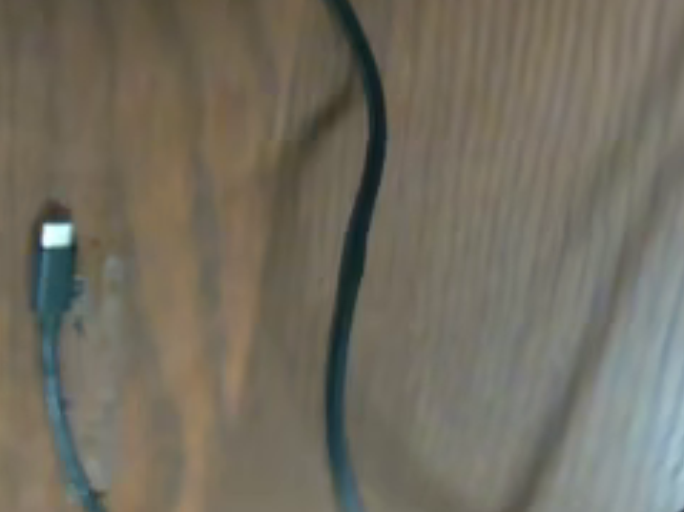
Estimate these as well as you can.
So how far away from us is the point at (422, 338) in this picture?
~10.1 in
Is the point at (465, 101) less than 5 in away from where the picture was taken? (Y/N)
N
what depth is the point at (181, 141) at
~10.3 in
